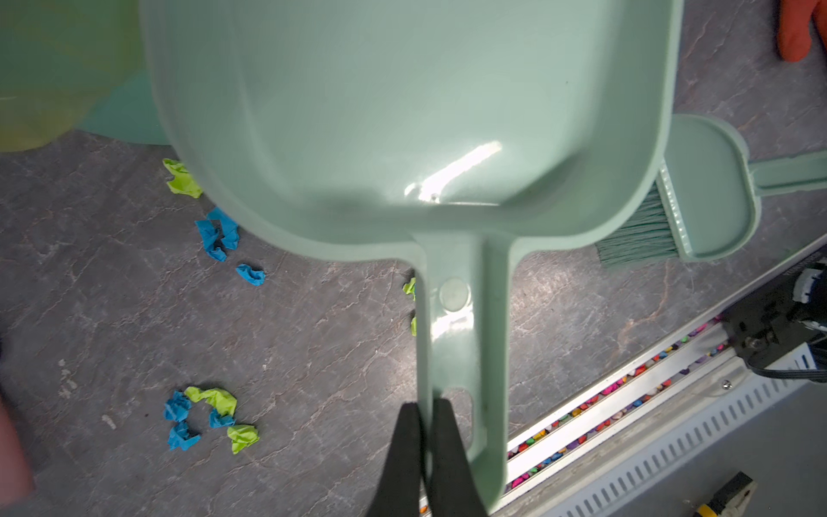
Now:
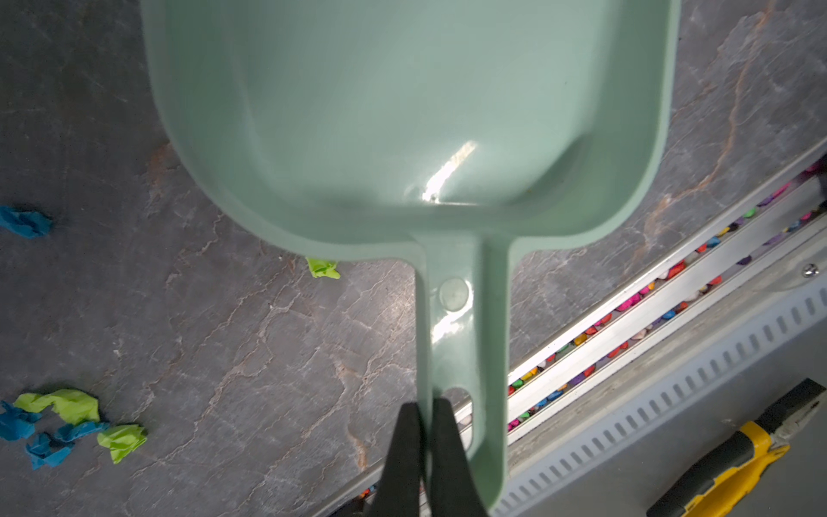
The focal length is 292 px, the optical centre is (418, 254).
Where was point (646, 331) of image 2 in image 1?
[622, 413]
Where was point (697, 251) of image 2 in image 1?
[653, 359]
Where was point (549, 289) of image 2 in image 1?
[557, 369]
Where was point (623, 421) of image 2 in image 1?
[607, 487]
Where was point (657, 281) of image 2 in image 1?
[628, 376]
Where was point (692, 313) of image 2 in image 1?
[653, 404]
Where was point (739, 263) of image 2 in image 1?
[681, 372]
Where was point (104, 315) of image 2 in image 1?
[269, 339]
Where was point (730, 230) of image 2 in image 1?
[673, 349]
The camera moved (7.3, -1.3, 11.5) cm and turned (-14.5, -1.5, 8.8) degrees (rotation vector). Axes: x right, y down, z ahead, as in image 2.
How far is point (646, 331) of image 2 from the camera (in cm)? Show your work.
In image 1: (622, 413)
Lens distortion: small, but non-square pixels can throw off triangulation
Depth by eye ≈ 22.9 cm
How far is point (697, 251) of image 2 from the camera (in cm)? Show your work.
In image 1: (653, 359)
Lens distortion: small
With the camera's turn undone = (653, 359) rotated by (14.5, 1.5, -8.8) degrees = (663, 246)
Shift in x = 663 - 697 = -34 px
Pixels from centre = 663 - 418 = 245 px
Depth = (focal length × move right - pixels from centre × move ahead) / shift = (292 × 7.3 - 245 × 11.5) / (-34) = (2131.6 - 2817.5) / (-34) = -685.9 / (-34) = 20.2 cm
